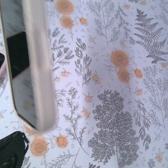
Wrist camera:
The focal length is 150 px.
What's the left-right separation from the fingertips to the case @ 36,70? Roughly is fine.
Answer: 4 cm to the left
How much more must the gripper move forward for its fingers to be level with the case @ 36,70? Roughly is fine.
Answer: 1 cm
